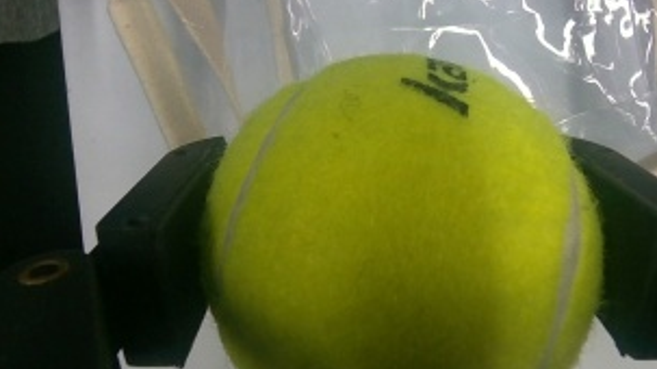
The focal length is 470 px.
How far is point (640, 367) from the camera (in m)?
0.305
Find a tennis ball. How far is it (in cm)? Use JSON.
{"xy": [402, 270], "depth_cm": 6.3}
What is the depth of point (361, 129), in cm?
7.1
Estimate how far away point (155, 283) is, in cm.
7.1
